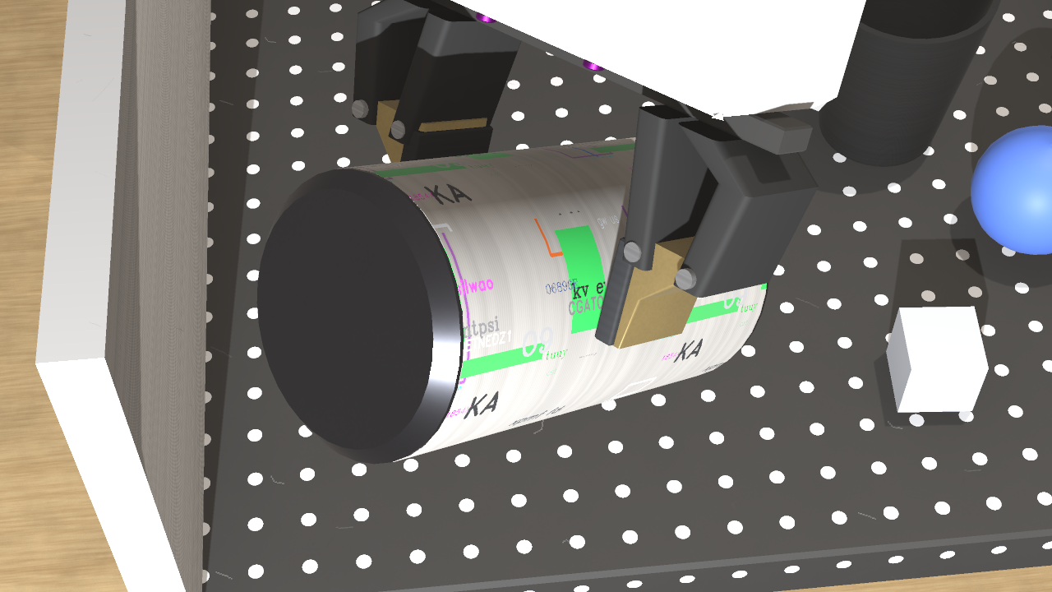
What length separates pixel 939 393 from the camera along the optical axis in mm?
685

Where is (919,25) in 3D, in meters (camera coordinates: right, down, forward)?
(0.184, -0.126, 0.777)

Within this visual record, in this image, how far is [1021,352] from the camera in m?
0.715

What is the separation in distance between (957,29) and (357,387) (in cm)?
47.9

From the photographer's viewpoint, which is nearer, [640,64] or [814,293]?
[640,64]

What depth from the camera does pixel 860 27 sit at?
70.6cm

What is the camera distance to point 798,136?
1.156 feet

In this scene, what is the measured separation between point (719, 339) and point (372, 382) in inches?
4.10

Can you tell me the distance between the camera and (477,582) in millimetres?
648

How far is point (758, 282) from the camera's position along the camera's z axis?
1.225ft

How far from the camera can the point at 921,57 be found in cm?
70.8

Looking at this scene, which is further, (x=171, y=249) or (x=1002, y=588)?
(x=1002, y=588)

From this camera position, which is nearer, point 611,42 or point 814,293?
point 611,42

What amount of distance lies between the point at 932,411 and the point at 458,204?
0.390 meters

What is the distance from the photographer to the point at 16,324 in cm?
162.6

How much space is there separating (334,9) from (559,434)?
0.277 meters

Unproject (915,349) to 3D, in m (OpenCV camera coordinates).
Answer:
(0.159, 0.022, 0.677)
